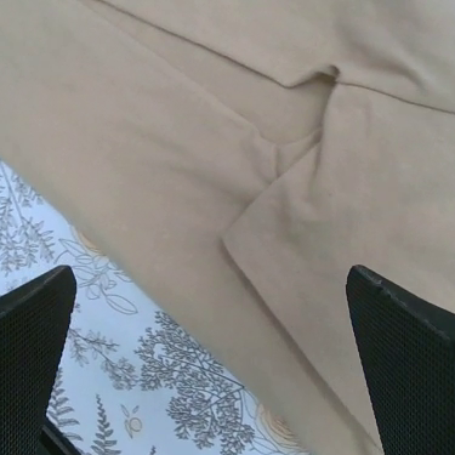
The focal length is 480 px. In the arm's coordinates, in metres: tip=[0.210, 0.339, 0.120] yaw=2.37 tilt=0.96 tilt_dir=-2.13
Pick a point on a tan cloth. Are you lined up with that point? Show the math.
Tan cloth: at (441, 169)
Where the gripper would land if it went straight down: (268, 264)
Offset right in the image: about 0.084 m
Offset up in the image: about 0.047 m
Image right, in the arm's axes = (cos(yaw), sin(yaw)) = (cos(2.37), sin(2.37)) = (-0.717, 0.697)
Image up, in the arm's axes = (-sin(yaw), cos(yaw)) = (-0.697, -0.717)
Move = offset right * image right + offset up * image up = 0.084 * (-0.717, 0.697) + 0.047 * (-0.697, -0.717) = (-0.093, 0.025) m
New position = tip + move = (0.210, 0.339) + (-0.093, 0.025) = (0.117, 0.364) m
Distance to move = sqrt((-0.093)^2 + 0.025^2) = 0.096 m
Lined up (within 0.02 m)? 0.096 >= 0.02, so no
